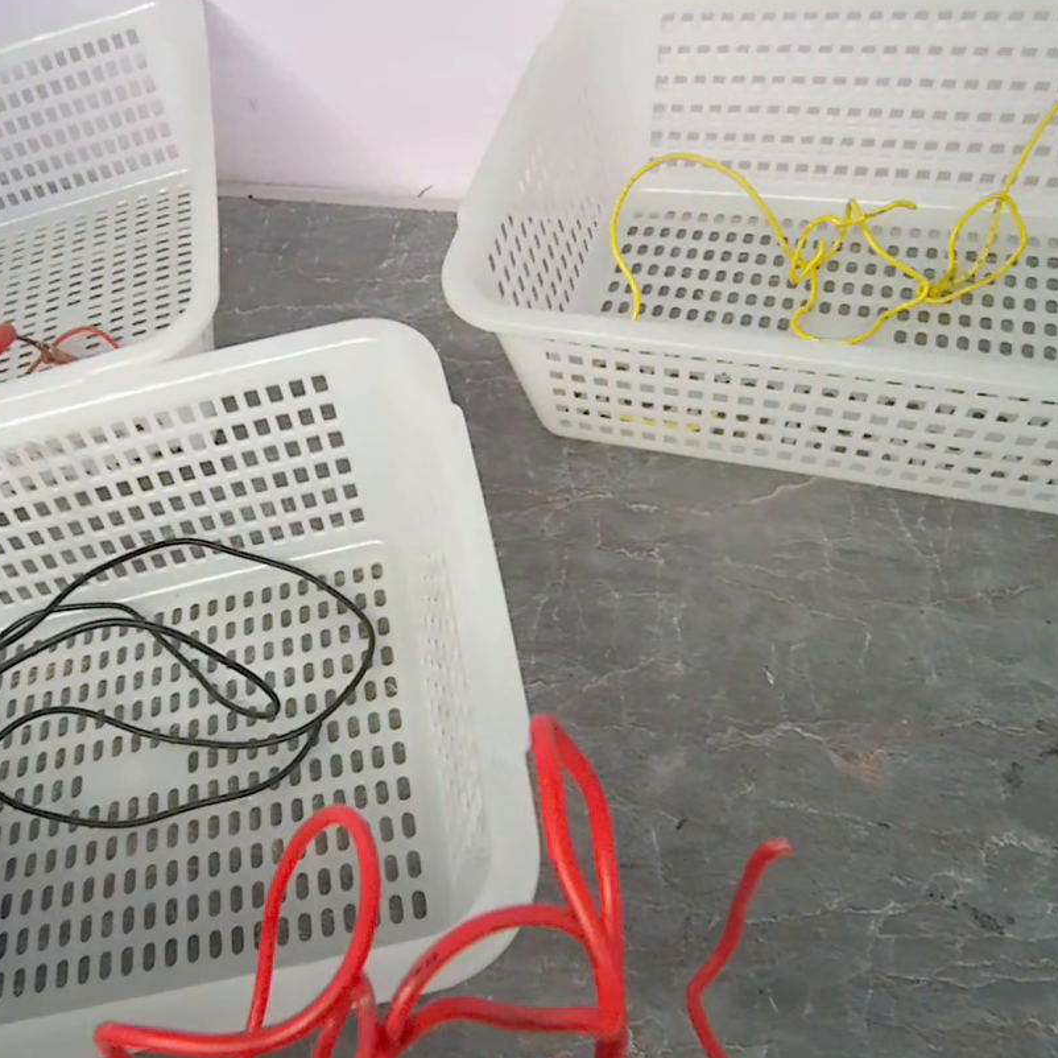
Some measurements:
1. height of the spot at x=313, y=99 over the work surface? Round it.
Roughly 4 centimetres.
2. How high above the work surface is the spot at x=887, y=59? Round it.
Roughly 7 centimetres.
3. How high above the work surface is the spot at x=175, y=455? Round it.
Roughly 7 centimetres.
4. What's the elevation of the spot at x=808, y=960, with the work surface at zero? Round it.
Roughly 0 centimetres.
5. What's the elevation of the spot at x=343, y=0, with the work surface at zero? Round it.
Roughly 10 centimetres.
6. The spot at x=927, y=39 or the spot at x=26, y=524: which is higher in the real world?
The spot at x=927, y=39.
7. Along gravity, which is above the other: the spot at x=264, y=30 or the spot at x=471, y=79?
The spot at x=264, y=30.
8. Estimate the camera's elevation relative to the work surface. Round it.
Roughly 36 centimetres.
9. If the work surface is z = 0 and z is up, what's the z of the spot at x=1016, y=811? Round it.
Roughly 0 centimetres.
